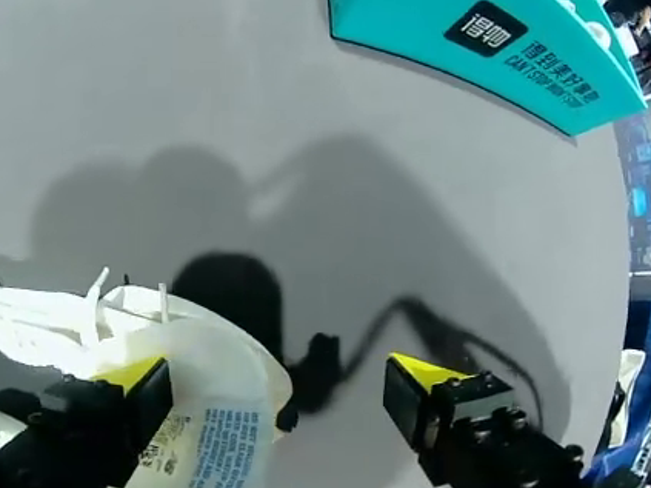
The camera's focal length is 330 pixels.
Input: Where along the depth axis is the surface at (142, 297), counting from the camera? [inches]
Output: It's roughly 6.4 in from the lens.
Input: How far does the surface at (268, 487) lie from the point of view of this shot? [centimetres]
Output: The surface at (268, 487) sits about 18.9 cm away.
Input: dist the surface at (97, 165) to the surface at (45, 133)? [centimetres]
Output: About 5.5 cm, straight-line.
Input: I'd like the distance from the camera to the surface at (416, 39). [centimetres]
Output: It's 22.0 cm away.
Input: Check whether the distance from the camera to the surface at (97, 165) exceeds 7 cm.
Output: yes
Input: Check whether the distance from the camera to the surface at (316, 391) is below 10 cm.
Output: no
